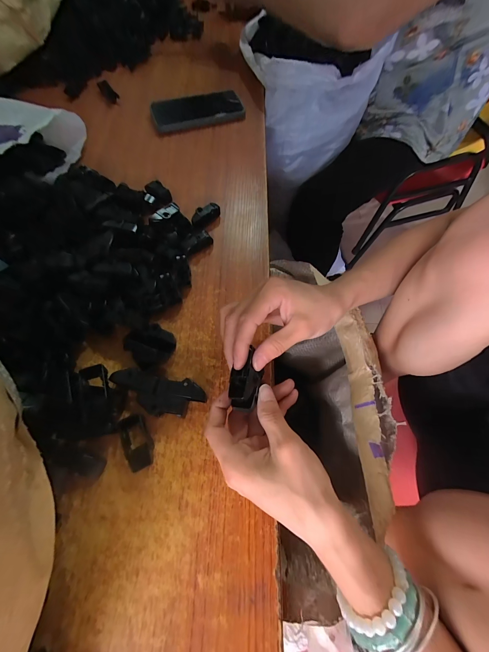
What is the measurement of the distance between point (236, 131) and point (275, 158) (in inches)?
4.92

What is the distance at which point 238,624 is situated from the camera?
205mm

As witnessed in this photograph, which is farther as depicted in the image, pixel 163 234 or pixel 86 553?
pixel 163 234

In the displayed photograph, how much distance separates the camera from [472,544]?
0.175 m

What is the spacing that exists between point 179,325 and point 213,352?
5.4 cm

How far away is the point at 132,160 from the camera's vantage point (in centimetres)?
43.3

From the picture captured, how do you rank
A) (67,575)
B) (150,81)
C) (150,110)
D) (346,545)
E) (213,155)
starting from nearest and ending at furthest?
1. (346,545)
2. (67,575)
3. (213,155)
4. (150,110)
5. (150,81)

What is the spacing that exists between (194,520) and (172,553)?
2.8 cm

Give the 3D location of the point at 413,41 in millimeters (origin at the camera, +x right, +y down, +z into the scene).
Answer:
(344, -580, 533)

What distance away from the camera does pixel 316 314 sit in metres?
0.227

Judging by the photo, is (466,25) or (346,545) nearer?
(346,545)

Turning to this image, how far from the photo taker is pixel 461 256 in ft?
0.591

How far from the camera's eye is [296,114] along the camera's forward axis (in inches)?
19.46

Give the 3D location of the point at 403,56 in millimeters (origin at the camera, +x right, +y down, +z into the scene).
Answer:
(339, -575, 559)

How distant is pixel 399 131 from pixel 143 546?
34.15 inches

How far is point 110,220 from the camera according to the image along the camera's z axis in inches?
13.12

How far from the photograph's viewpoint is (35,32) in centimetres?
50.2

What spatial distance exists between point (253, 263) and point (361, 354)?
17.6cm

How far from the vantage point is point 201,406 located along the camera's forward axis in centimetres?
27.5

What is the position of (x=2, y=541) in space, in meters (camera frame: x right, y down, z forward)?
(-0.124, 0.111, 0.135)

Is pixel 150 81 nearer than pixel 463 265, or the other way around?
pixel 463 265

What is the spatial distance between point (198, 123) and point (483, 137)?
2.586 feet

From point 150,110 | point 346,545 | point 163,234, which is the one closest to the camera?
point 346,545
